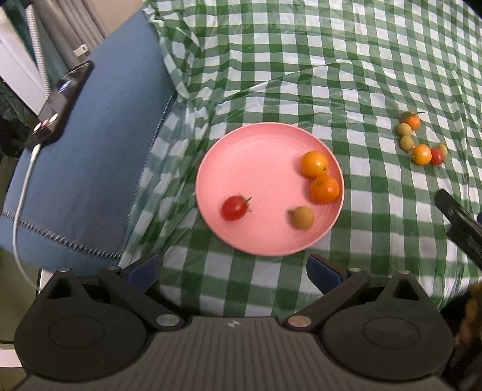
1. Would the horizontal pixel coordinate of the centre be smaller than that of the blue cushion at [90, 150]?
no
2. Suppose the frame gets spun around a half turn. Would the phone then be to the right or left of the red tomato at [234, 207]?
right
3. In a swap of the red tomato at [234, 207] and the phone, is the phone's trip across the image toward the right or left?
right
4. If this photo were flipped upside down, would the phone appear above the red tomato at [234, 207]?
no
